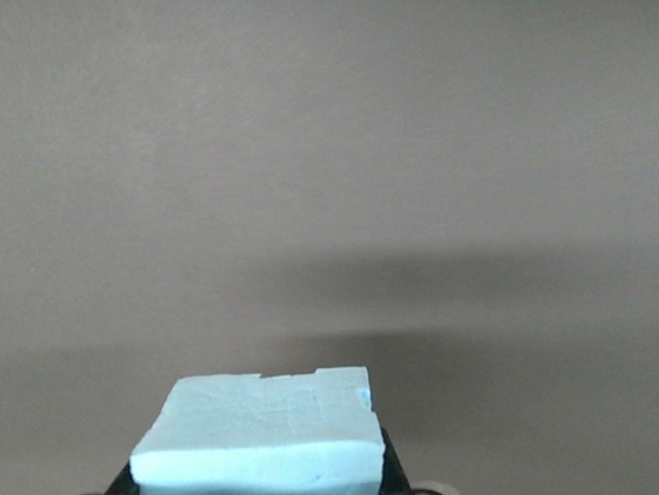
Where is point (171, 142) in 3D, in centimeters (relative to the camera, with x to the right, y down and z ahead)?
(-8.9, -5.9, 30.1)

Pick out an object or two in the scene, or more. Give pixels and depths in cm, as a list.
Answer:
- block (258, 469): 11.8 cm

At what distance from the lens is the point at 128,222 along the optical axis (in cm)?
30.6

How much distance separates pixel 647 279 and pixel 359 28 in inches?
8.75

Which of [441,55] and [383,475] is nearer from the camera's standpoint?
[383,475]

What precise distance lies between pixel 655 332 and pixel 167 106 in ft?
1.039

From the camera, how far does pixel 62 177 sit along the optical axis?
301 millimetres

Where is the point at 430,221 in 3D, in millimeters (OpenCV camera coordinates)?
(58, -15, 313)

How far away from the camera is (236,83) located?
0.299 meters

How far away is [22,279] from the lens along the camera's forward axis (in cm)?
30.7

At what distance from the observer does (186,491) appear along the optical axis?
11.9 centimetres

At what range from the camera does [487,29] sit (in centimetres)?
30.1

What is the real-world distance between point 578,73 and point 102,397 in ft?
1.102

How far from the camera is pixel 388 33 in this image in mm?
299

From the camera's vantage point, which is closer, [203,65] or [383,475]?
[383,475]

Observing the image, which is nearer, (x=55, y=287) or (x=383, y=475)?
(x=383, y=475)

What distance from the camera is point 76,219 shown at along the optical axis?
304mm

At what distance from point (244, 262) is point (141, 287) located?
0.208 ft
